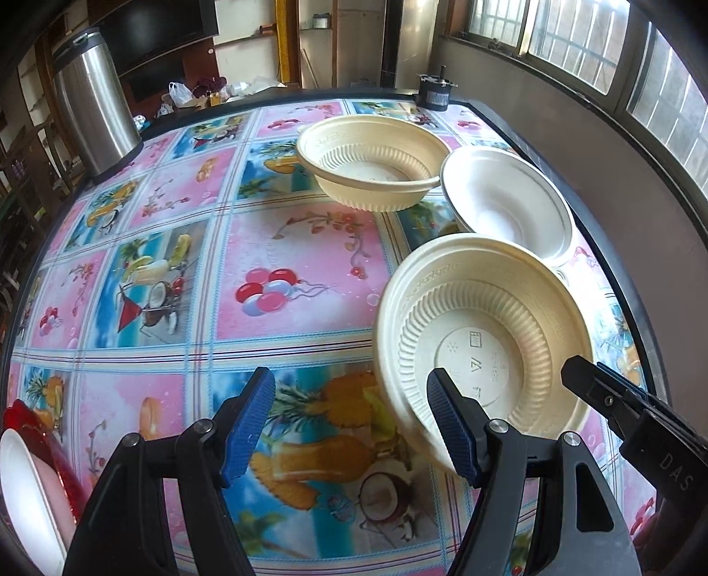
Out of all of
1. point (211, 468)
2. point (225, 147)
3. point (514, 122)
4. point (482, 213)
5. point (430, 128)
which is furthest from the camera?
point (514, 122)

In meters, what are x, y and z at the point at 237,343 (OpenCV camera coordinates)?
(-0.074, 0.028, 0.166)

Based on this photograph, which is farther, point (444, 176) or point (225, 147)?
point (225, 147)

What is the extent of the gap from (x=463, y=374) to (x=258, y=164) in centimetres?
28.6

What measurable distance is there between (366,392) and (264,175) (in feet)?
0.77

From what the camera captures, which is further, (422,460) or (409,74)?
(409,74)

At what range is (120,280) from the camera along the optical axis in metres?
0.19

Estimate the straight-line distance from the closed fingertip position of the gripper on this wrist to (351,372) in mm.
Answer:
30

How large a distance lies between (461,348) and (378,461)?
0.290 ft

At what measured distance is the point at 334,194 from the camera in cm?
21.7

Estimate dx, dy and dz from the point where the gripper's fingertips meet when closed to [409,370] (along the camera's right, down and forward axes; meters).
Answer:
(0.036, 0.008, 0.030)

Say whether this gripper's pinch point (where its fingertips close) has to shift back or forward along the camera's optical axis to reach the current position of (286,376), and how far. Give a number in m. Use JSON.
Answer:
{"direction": "forward", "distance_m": 0.026}

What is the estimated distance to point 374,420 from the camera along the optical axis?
14.6cm

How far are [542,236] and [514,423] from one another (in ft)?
0.54

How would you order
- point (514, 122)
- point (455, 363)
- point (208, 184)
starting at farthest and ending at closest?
point (514, 122) > point (208, 184) > point (455, 363)

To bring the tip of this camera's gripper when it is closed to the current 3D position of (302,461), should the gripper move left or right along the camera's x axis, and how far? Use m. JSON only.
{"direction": "left", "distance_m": 0.027}

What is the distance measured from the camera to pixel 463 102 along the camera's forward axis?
1.333 ft

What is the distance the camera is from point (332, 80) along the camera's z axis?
1.52 m

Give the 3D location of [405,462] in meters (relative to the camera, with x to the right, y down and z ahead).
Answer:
(0.031, 0.092, 0.134)

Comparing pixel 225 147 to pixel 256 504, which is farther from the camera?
pixel 225 147

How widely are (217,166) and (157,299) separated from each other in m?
0.18

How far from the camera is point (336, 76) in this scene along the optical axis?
148.6 cm

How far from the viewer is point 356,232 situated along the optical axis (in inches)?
8.45

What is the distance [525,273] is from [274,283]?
0.17 meters

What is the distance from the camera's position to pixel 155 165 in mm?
293

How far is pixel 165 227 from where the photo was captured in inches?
8.69

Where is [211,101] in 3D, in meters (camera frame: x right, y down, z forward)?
(-0.965, -1.367, 1.324)
